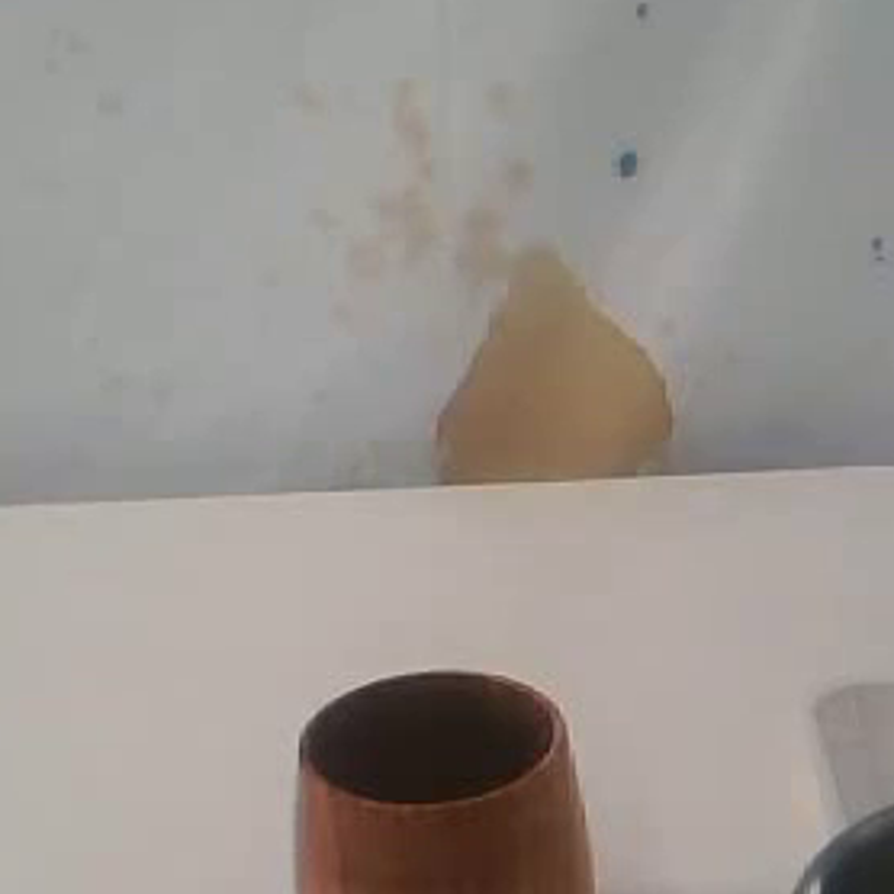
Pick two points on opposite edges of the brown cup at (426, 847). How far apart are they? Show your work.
True span ≈ 6.9 cm
Endpoints: (298, 866), (585, 825)
Span in pixels = √((585 - 298)² + (866 - 825)²) = 290 px
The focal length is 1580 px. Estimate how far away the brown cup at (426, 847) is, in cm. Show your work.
Depth = focal length × true span / span in pixels = 1580 × 6.9 / 290 = 37.6 cm
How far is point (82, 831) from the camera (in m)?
0.50
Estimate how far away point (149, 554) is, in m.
0.67
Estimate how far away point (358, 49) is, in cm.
62.7
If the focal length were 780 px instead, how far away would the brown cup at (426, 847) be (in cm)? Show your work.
Depth = focal length × true span / span in pixels = 780 × 6.9 / 290 = 18.6 cm
